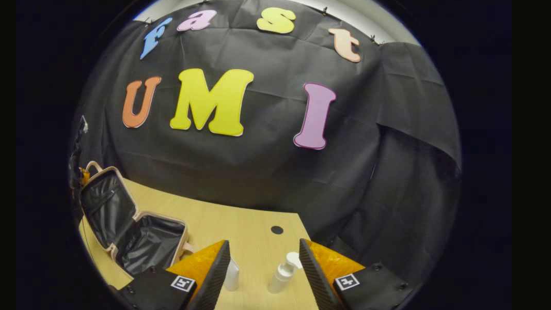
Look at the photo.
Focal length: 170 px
The spot at pixel x=155, y=264 and the spot at pixel x=346, y=225: which one is nearer to the camera?

the spot at pixel x=155, y=264

The spot at pixel x=269, y=199 and the spot at pixel x=185, y=222: which one is nearer to the camera?

the spot at pixel x=185, y=222

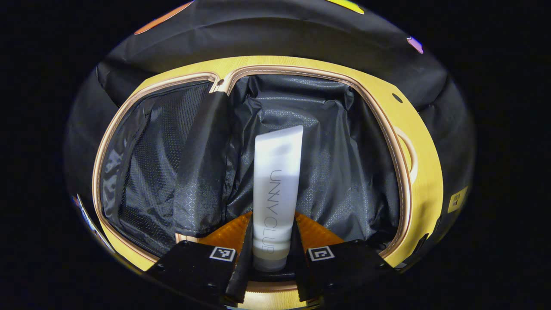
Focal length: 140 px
The spot at pixel x=327, y=218 and the spot at pixel x=215, y=175: which one is nearer to the camera?

the spot at pixel x=215, y=175

The spot at pixel x=193, y=179 and the spot at pixel x=267, y=58: which one is nearer to the camera?

the spot at pixel x=193, y=179

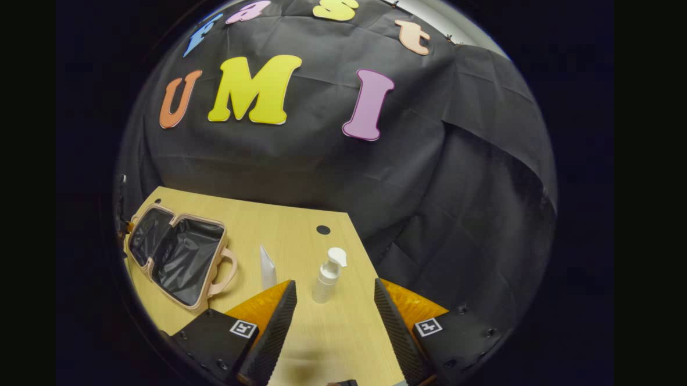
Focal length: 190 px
The spot at pixel x=301, y=79 and the spot at pixel x=249, y=171: which one is nearer to the camera?

the spot at pixel x=301, y=79

The spot at pixel x=222, y=294 and the spot at pixel x=322, y=186: which one is nearer to the camera?

the spot at pixel x=222, y=294

